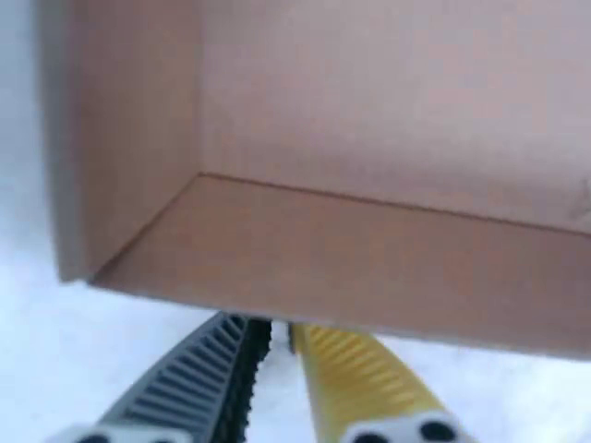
<question>Report the depth value at the spot at pixel column 47, row 429.
1: 15.6cm
2: 9.6cm</question>
<answer>1</answer>
<question>Report the depth value at the spot at pixel column 503, row 372.
1: 14.0cm
2: 6.4cm</question>
<answer>1</answer>
<question>Report the depth value at the spot at pixel column 193, row 18.
1: 2.3cm
2: 8.8cm
3: 5.7cm
4: 3.6cm</question>
<answer>2</answer>
<question>Report the depth value at the spot at pixel column 181, row 149.
1: 3.5cm
2: 5.7cm
3: 9.2cm</question>
<answer>3</answer>
<question>Report the depth value at the spot at pixel column 329, row 47.
1: 5.3cm
2: 9.4cm</question>
<answer>2</answer>
<question>Report the depth value at the spot at pixel column 288, row 375.
1: 8.6cm
2: 38.0cm
3: 23.2cm
4: 14.1cm</question>
<answer>4</answer>
